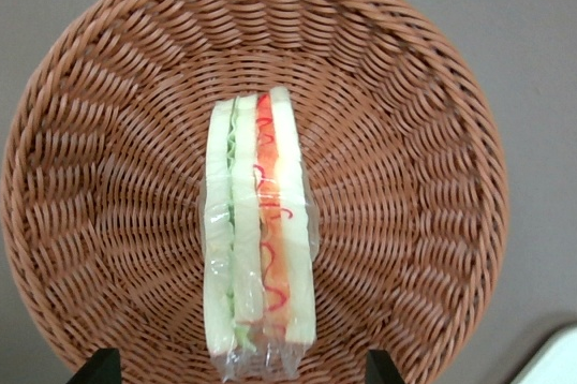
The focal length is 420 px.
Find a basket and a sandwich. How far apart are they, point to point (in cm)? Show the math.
Basket: pixel (414, 153), depth: about 26.8 cm
Sandwich: pixel (255, 234), depth: about 18.9 cm
Offset in the image plane: about 11.0 cm
Depth offset = 26.8 - 18.9 = 7.9 cm
Total distance = sqrt(offset in the image plane^2 + depth offset^2) = sqrt(11.0^2 + 7.9^2) = 13.5 cm
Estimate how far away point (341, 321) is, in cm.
29.5
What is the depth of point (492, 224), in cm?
23.7
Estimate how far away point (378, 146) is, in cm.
27.1
